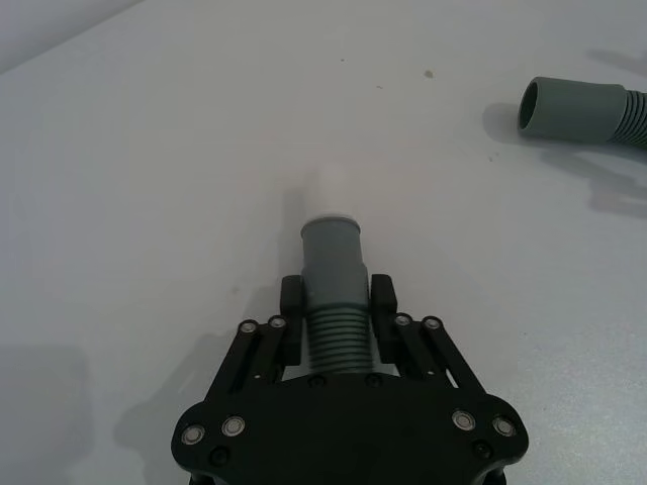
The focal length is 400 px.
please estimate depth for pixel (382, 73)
19.9 cm.
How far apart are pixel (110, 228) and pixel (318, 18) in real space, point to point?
15.0 cm.
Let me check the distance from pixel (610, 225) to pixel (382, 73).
12.9 cm.
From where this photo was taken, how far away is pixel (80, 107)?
16.5 cm.
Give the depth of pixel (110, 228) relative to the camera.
14.5 cm.
